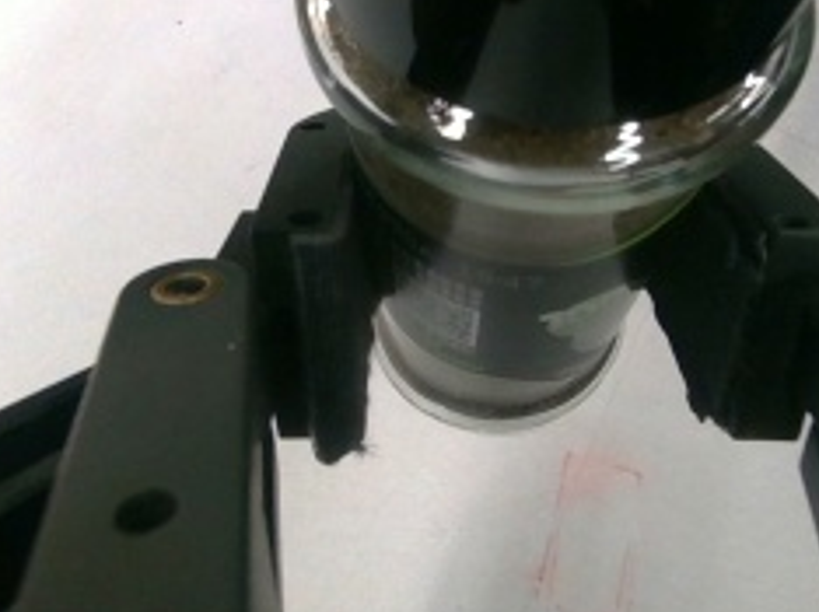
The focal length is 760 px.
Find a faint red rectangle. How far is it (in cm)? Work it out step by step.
Location: (589, 564)
Endpoints: (554, 529), (636, 550)
Size in pixels = √((636 - 554)² + (550 - 529)²) = 85 px
Actual size ≈ 2.4 cm
Depth = focal length × actual size / size in pixels = 760 × 2.4 / 85 = 21.5 cm
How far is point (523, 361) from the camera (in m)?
0.109
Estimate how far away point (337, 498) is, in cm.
21.8
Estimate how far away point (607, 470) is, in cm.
22.7
